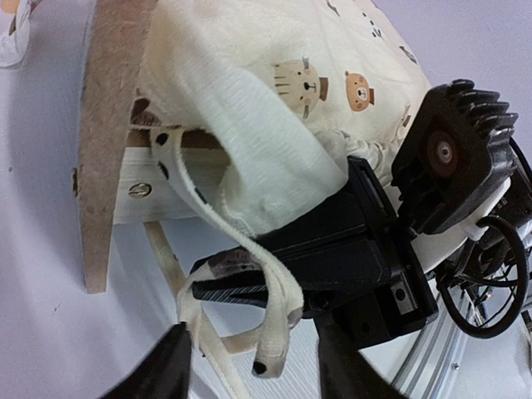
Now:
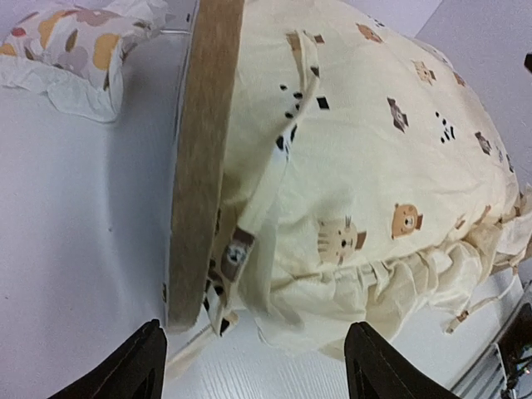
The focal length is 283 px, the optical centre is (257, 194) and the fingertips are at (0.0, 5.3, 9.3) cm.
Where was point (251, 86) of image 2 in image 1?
out of view
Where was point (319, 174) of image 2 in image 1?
[265, 20]
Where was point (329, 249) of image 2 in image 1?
[291, 92]
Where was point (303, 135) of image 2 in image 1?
out of view
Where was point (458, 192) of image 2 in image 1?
[399, 82]
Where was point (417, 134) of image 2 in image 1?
[349, 24]
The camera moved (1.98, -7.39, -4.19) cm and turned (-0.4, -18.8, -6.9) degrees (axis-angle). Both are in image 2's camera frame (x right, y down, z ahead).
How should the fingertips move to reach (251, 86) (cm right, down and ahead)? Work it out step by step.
In image 1: out of view, so can't triangulate
Estimated depth: about 17.4 cm
Right of the camera: about -0.4 cm
Down from the camera: about -7.0 cm
Offset = (right, down, depth) - fingertips = (-0.4, -7.0, 17.4) - (0.0, 5.3, 9.3) = (-0.4, -12.3, 8.1) cm
If I closed now, would that point be between the fingertips? no
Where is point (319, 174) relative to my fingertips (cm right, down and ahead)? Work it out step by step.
In image 1: (265, 20)
Lens distortion: too large to triangulate
Estimated depth: about 15.7 cm
Right of the camera = (x - centre x) * depth / focal length = (319 - 257) * 15.7 / 283 = 3.4 cm
Down from the camera = (y - centre y) * depth / focal length = (174 - 194) * 15.7 / 283 = -1.1 cm
Offset = (right, down, depth) - fingertips = (3.4, -1.1, 15.7) - (0.0, 5.3, 9.3) = (3.4, -6.4, 6.4) cm
If I closed now, would that point be between the fingertips? no
